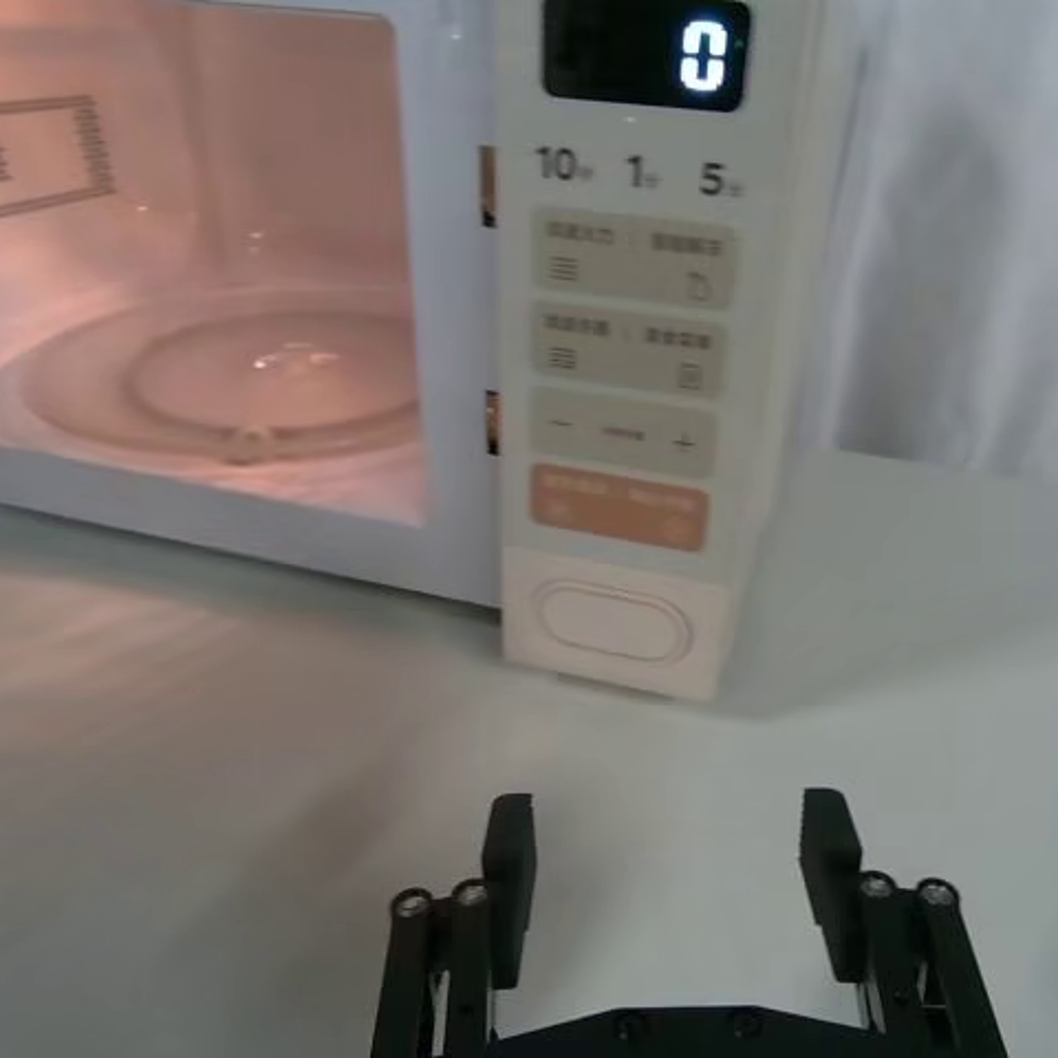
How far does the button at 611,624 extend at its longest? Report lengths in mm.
57

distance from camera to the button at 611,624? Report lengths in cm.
31

